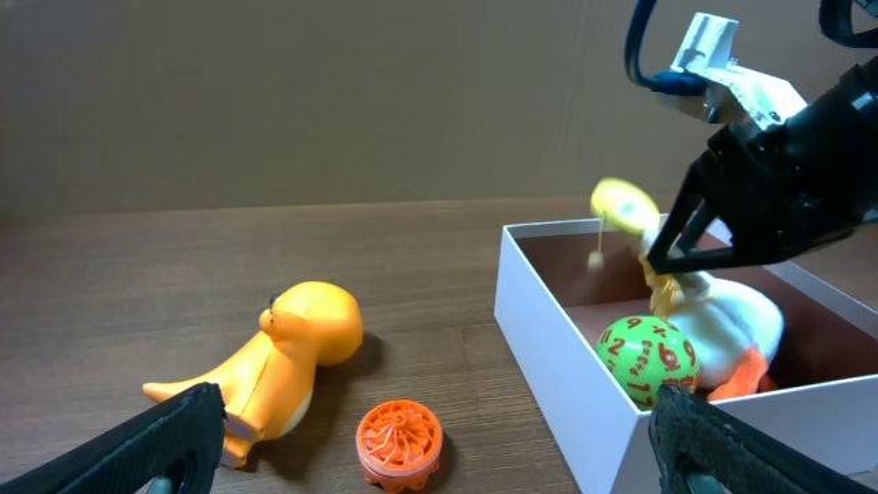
relative to the green ball seen at (645, 349), is the box seen at (827, 362) left or right in the picture?
Answer:
right
Looking at this photo, which direction (right or left) should the gripper shift to line up with the white duck seen at (727, 316)?
Answer:
right
